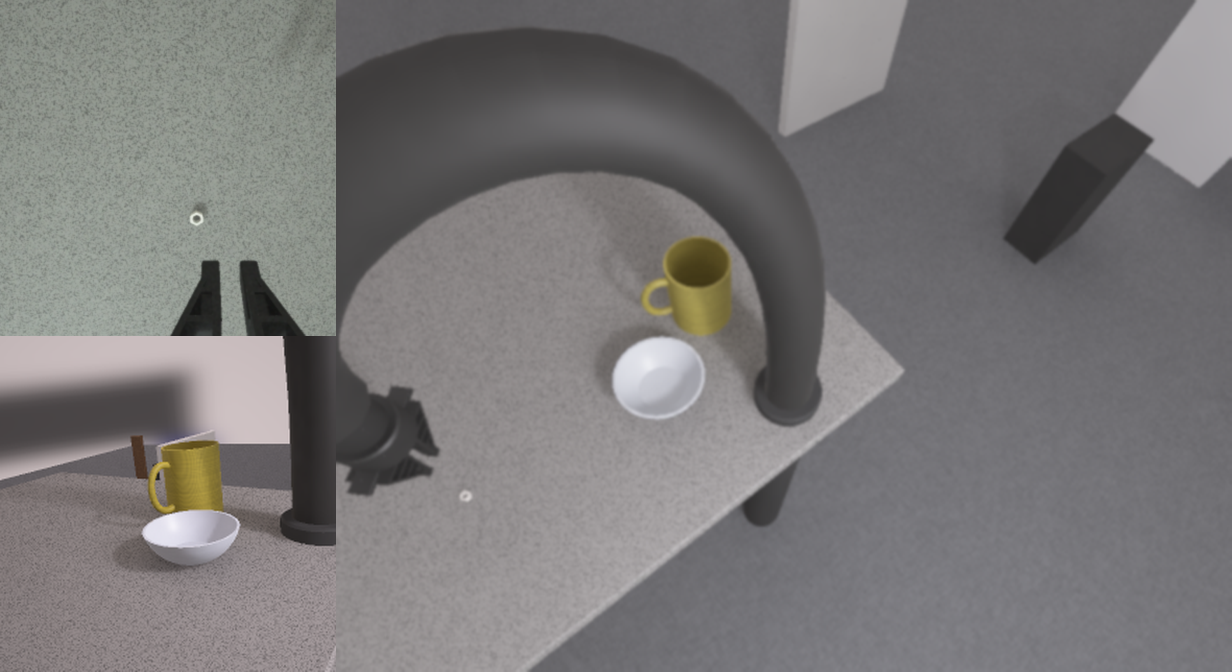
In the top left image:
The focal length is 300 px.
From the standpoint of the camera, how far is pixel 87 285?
26.2 cm

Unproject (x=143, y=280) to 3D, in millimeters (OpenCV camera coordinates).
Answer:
(-19, 92, 259)

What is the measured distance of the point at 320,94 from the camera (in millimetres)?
219

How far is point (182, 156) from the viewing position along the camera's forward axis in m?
0.235

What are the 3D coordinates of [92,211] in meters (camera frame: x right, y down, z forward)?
(-0.058, 0.033, 0.248)

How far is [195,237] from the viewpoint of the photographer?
0.249 metres

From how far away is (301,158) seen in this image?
230mm

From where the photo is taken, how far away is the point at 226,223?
0.245 metres

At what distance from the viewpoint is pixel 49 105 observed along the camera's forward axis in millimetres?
232

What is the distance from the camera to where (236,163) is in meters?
0.234

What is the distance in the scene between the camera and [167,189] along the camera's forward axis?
0.242m
